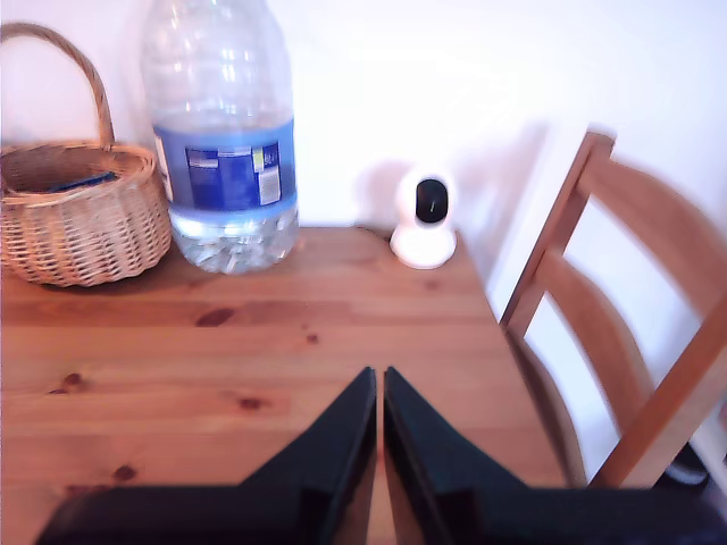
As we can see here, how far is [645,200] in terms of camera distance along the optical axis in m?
0.524

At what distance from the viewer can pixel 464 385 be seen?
1.620 feet

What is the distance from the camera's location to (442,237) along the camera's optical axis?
0.670 metres

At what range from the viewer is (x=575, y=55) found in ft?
2.054

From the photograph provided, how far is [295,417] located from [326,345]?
0.334 feet

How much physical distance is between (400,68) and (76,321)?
468mm

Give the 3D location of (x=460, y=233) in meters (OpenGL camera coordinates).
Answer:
(0.133, 0.063, -0.761)

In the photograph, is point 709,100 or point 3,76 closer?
point 3,76

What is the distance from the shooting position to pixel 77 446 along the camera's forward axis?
16.23 inches

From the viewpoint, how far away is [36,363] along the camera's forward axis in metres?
0.494

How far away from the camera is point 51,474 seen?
38.9 centimetres

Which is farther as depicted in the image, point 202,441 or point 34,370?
point 34,370

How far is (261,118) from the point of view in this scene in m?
0.551

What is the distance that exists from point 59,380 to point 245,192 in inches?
10.16

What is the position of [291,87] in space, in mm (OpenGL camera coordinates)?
(-90, 212, -584)

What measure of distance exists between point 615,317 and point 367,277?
0.289 metres

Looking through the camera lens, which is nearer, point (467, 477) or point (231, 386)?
point (467, 477)

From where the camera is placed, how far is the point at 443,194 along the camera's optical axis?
2.089ft

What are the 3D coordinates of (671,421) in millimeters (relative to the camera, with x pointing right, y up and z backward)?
(240, -117, -412)

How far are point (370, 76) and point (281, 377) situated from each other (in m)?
0.379

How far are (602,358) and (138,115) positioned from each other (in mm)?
611

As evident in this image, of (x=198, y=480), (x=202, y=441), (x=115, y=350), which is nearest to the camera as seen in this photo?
(x=198, y=480)

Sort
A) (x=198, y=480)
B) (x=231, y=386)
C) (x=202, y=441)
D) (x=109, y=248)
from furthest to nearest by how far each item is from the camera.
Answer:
(x=109, y=248) → (x=231, y=386) → (x=202, y=441) → (x=198, y=480)
